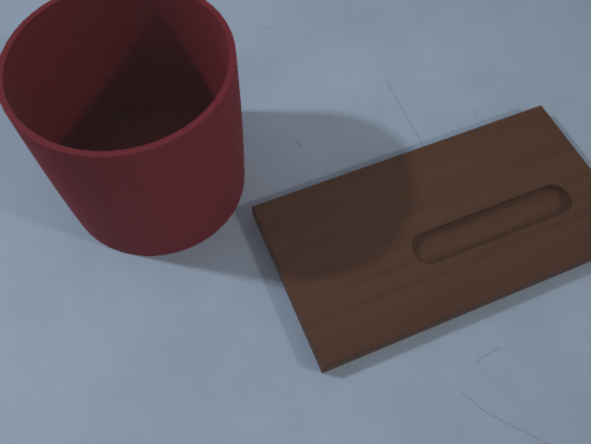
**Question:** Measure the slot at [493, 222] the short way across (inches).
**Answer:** 0.6

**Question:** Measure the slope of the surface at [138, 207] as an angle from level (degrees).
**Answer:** 89

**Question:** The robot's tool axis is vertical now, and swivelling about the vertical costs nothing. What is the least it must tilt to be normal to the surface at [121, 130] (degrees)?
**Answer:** 0

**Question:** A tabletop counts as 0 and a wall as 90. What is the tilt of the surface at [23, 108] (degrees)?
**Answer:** 89

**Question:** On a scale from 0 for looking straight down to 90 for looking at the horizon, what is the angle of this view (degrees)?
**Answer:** 29

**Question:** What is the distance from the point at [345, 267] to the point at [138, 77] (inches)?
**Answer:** 5.0

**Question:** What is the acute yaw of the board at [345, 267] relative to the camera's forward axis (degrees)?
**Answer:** 66

